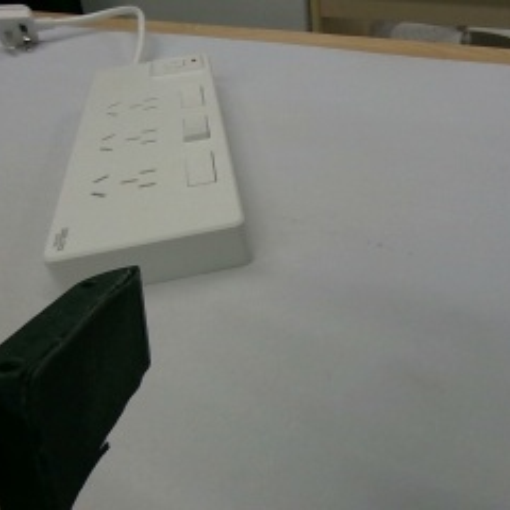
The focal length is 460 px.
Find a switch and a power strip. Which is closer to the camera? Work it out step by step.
Switch: pixel (200, 158), depth ≈ 23.8 cm
Power strip: pixel (149, 207), depth ≈ 21.0 cm
Compare the depths: 21.0 < 23.8
Answer: power strip
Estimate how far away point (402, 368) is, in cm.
16.8
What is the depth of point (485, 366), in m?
0.166
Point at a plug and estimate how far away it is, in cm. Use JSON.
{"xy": [15, 37], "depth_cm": 45.4}
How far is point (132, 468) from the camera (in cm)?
14.6
